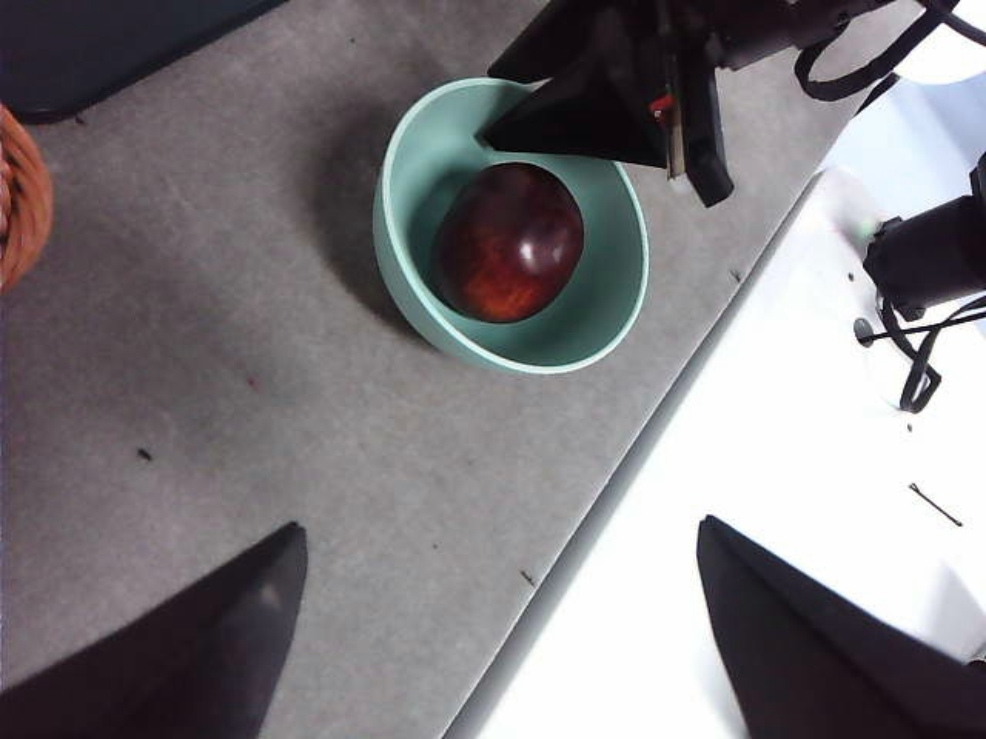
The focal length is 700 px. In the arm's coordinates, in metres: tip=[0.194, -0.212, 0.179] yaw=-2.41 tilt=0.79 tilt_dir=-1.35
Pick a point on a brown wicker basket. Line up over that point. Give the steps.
Brown wicker basket: pixel (25, 180)
Going straight down, the gripper lands at: (316, 570)
Offset right in the image ≈ -0.100 m
Offset up in the image ≈ 0.095 m
Image right, in the arm's axes = (cos(yaw), sin(yaw)) = (cos(-2.41), sin(-2.41)) = (-0.744, -0.668)
Image up, in the arm's axes = (-sin(yaw), cos(yaw)) = (0.668, -0.744)
Move = offset right × image right + offset up × image up = -0.100 × (-0.744, -0.668) + 0.095 × (0.668, -0.744) = (0.138, -0.004) m
New position = tip + move = (0.194, -0.212) + (0.138, -0.004) = (0.332, -0.216) m
Length of the move = √(0.138² + (-0.004)²) = 0.138 m
Lined up before moving (within 0.02 m)? 0.138 ≥ 0.02, so no
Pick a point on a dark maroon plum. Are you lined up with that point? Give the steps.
Dark maroon plum: pixel (512, 234)
Going straight down, the gripper lands at: (316, 570)
Offset right in the image ≈ 0.051 m
Offset up in the image ≈ 0.122 m
Image right, in the arm's axes = (cos(yaw), sin(yaw)) = (cos(-2.41), sin(-2.41)) = (-0.744, -0.668)
Image up, in the arm's axes = (-sin(yaw), cos(yaw)) = (0.668, -0.744)
Move = offset right × image right + offset up × image up = 0.051 × (-0.744, -0.668) + 0.122 × (0.668, -0.744) = (0.044, -0.125) m
New position = tip + move = (0.194, -0.212) + (0.044, -0.125) = (0.238, -0.337) m
Length of the move = √(0.044² + (-0.125)²) = 0.133 m
Lined up (within 0.02 m)? 0.133 ≥ 0.02, so no
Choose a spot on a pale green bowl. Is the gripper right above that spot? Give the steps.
Pale green bowl: pixel (436, 153)
Going straight down, the gripper lands at: (316, 570)
Offset right in the image ≈ 0.030 m
Offset up in the image ≈ 0.172 m
Image right, in the arm's axes = (cos(yaw), sin(yaw)) = (cos(-2.41), sin(-2.41)) = (-0.744, -0.668)
Image up, in the arm's axes = (-sin(yaw), cos(yaw)) = (0.668, -0.744)
Move = offset right × image right + offset up × image up = 0.030 × (-0.744, -0.668) + 0.172 × (0.668, -0.744) = (0.093, -0.148) m
New position = tip + move = (0.194, -0.212) + (0.093, -0.148) = (0.287, -0.360) m
Length of the move = √(0.093² + (-0.148)²) = 0.175 m
Lined up (within 0.02 m)? 0.175 ≥ 0.02, so no
